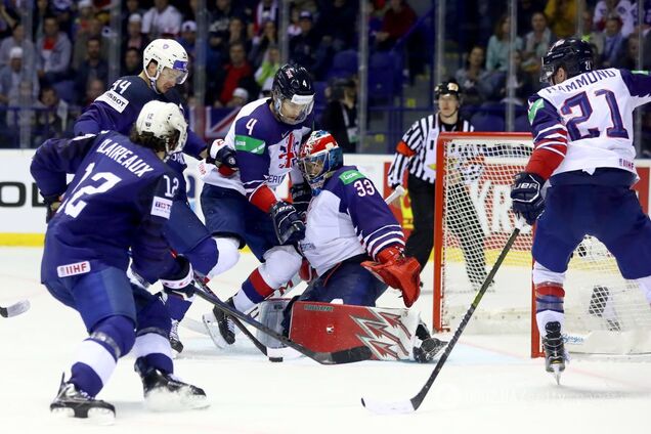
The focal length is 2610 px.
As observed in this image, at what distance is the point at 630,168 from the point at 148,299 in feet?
6.22

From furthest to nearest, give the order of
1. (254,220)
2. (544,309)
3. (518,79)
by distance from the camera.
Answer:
(518,79) → (254,220) → (544,309)

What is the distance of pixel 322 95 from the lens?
64.0 feet

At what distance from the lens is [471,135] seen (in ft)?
36.5

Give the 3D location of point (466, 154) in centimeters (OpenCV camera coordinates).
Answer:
(65, -29, 1203)

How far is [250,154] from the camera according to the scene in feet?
34.1

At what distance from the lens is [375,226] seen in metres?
9.77

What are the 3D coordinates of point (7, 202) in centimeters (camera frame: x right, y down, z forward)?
(-220, -10, 1800)

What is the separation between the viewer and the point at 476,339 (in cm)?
1127

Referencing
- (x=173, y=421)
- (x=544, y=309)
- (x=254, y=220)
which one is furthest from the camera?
(x=254, y=220)

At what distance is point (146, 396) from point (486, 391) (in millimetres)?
1411

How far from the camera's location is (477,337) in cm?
1140

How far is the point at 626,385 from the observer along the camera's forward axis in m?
9.03

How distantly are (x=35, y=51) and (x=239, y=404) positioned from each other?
38.9ft

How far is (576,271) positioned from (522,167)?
1.44 metres

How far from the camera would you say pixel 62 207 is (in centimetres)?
768

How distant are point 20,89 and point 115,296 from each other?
1205 cm

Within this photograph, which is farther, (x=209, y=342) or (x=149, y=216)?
(x=209, y=342)

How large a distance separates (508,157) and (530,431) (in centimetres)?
473

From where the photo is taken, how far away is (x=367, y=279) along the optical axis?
32.7 ft

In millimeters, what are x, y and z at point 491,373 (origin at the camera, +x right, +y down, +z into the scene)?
(604, 567, 9461)

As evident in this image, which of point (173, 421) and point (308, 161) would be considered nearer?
point (173, 421)

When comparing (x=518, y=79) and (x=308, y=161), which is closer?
(x=308, y=161)
